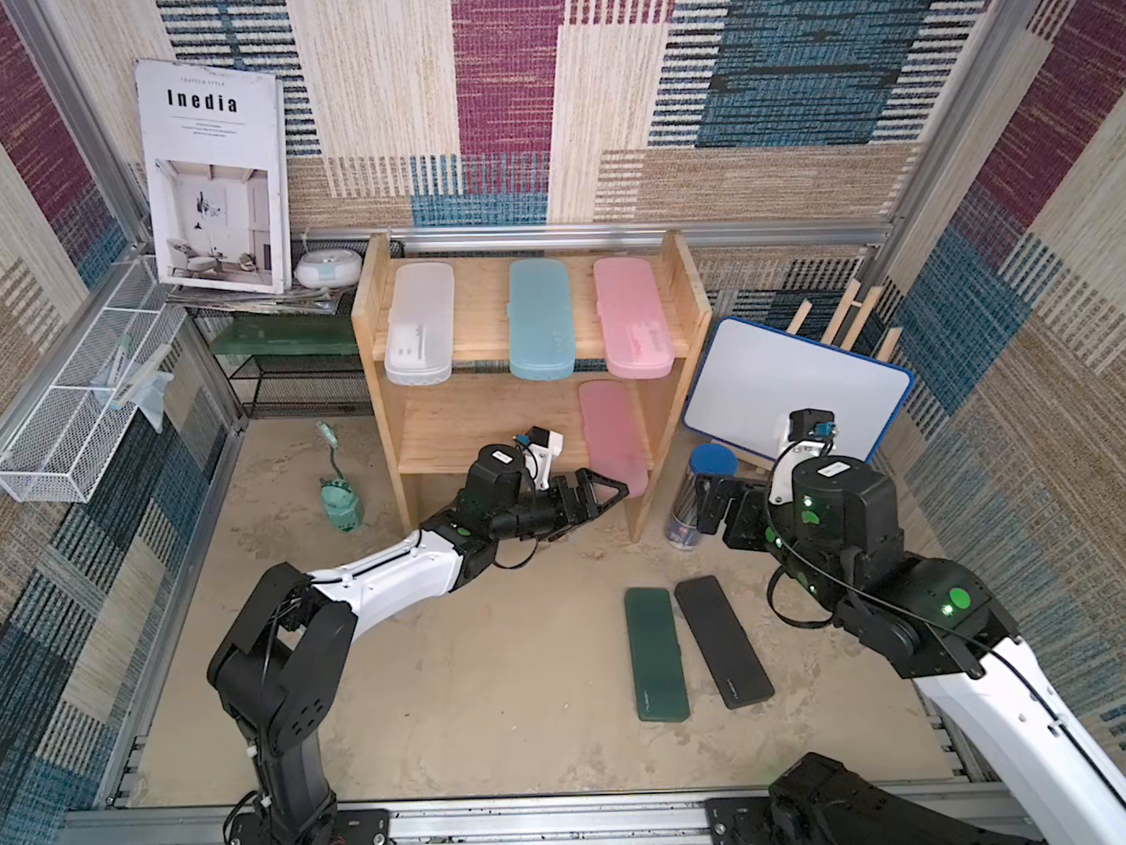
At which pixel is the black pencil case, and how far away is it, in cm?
(708, 613), 94.1 cm
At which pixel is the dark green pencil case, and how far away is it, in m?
(660, 692), 0.847 m
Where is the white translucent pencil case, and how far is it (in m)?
(419, 342), 0.676 m
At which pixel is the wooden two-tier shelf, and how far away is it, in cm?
(456, 352), 69.7 cm
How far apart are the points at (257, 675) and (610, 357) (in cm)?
46.8
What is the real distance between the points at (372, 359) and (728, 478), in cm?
41.6
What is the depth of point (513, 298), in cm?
73.8
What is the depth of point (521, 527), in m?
0.745
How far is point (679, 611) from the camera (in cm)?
94.8
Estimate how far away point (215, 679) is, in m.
0.498
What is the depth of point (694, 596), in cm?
96.2
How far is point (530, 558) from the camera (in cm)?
76.4
